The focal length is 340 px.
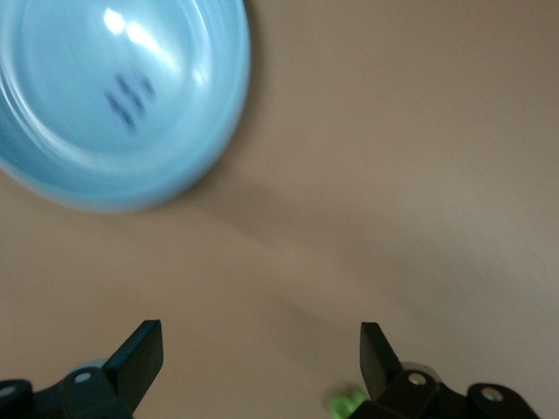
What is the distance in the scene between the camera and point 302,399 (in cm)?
27.6

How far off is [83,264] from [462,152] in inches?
11.48

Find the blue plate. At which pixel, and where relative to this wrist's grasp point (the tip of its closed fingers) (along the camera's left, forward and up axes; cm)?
[105,96], offset (11.1, 6.5, 14.2)

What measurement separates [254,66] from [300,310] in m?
0.179

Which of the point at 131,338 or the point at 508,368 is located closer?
the point at 131,338

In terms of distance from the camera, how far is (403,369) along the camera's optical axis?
0.375 ft

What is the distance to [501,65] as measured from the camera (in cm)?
21.8

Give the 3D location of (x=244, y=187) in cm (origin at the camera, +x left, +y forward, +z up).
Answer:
(2.7, 24.2, 1.9)

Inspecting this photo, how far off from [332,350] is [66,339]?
21.7cm

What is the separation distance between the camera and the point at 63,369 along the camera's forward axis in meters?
0.281

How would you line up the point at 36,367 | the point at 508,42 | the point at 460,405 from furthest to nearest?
the point at 36,367, the point at 508,42, the point at 460,405

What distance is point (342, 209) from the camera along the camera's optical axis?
24.2cm

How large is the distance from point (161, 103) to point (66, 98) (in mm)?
67

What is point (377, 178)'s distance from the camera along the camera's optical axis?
237 mm

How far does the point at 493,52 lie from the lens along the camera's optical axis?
217 millimetres

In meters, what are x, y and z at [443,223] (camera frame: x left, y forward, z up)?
(-0.115, 0.241, -0.007)

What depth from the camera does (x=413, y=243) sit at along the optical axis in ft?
0.803

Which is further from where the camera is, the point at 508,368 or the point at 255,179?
the point at 508,368
